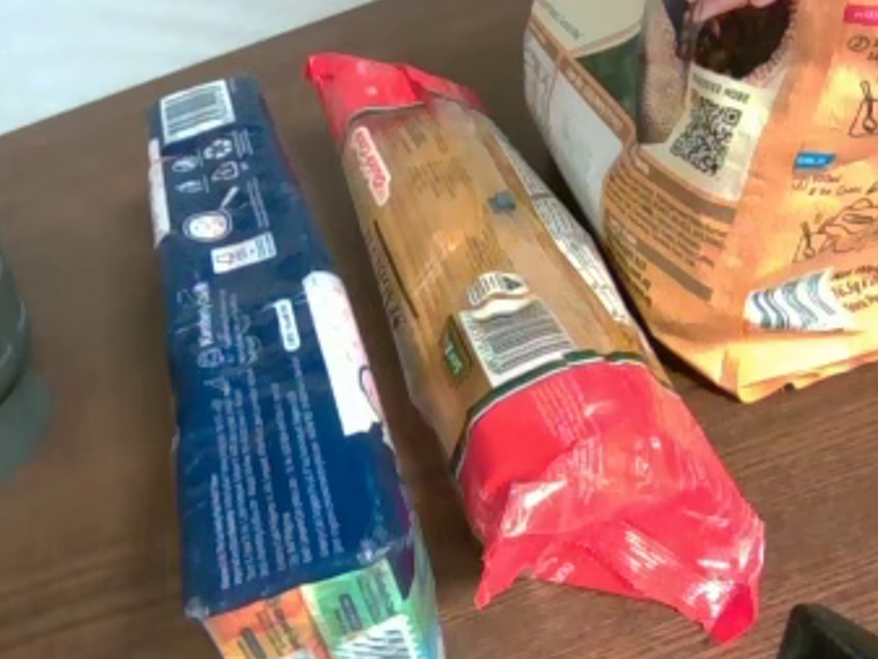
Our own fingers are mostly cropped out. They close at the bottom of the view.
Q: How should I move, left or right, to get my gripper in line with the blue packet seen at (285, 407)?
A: That's left.
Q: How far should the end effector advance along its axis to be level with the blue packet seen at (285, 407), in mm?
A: 126 mm along the approach axis.
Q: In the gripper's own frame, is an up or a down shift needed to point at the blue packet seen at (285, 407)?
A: It's down in the gripper's frame.
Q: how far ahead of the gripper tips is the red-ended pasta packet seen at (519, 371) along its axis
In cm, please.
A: I'd say 15 cm.
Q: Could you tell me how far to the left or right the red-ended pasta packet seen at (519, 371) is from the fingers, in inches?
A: 2 in to the right.
